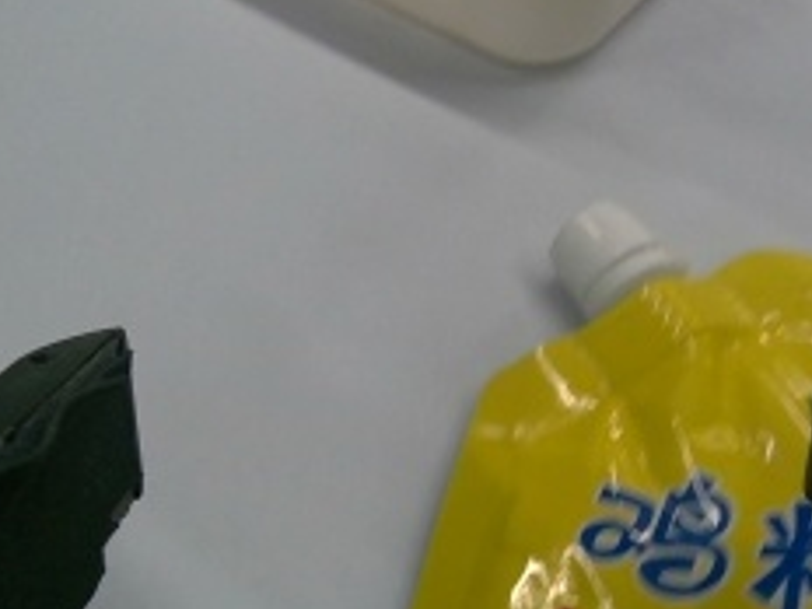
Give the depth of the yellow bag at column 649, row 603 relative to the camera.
About 11.6 centimetres.
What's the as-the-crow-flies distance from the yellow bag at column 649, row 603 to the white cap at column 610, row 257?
About 6.8 centimetres.
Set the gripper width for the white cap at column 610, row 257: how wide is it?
About 2.1 centimetres.
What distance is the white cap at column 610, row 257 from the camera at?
About 15.4 centimetres.
